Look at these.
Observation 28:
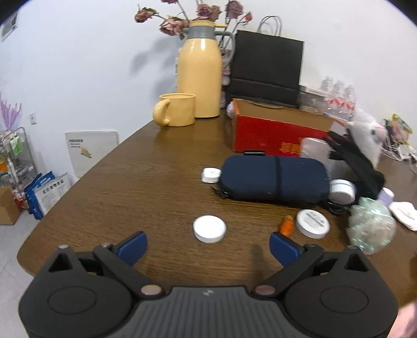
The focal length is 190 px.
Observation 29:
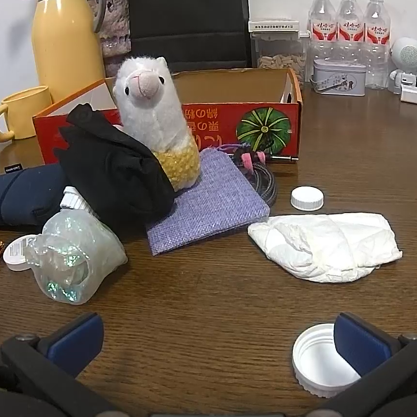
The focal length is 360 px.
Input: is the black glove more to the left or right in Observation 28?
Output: right
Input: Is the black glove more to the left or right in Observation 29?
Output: left
